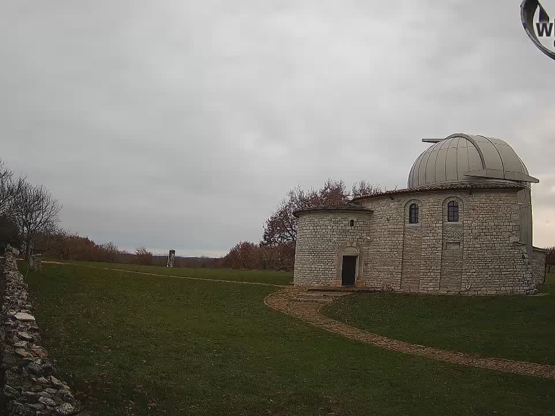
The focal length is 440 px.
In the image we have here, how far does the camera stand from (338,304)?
20931 millimetres

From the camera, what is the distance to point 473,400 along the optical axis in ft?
29.2

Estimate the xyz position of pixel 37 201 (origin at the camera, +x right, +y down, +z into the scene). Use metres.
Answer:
(-19.33, -0.48, 34.60)

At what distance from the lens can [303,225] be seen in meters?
27.7

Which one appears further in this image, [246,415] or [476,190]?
[476,190]

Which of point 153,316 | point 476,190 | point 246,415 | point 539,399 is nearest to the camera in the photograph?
point 246,415

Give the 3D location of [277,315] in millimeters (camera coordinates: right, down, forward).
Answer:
(-16, 4351, 17566)

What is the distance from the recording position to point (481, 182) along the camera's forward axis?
2448 cm

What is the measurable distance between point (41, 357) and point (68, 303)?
8.79 meters

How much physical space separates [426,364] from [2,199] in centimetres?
2427

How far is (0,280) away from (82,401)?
12967 millimetres

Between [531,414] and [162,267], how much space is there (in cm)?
3475

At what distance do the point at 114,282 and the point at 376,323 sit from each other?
13.8 m

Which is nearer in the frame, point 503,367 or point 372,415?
point 372,415

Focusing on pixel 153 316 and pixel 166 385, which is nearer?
pixel 166 385

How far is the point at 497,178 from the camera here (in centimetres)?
2431

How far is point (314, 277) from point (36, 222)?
74.0ft

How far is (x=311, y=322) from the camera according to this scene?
55.8ft

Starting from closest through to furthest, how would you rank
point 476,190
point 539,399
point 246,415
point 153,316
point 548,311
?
point 246,415 < point 539,399 < point 153,316 < point 548,311 < point 476,190

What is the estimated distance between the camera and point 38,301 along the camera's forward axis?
15502 mm

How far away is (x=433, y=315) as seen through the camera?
745 inches

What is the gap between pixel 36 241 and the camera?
40.6 meters

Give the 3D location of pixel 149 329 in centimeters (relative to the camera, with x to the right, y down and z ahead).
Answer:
(-384, 363, 1295)
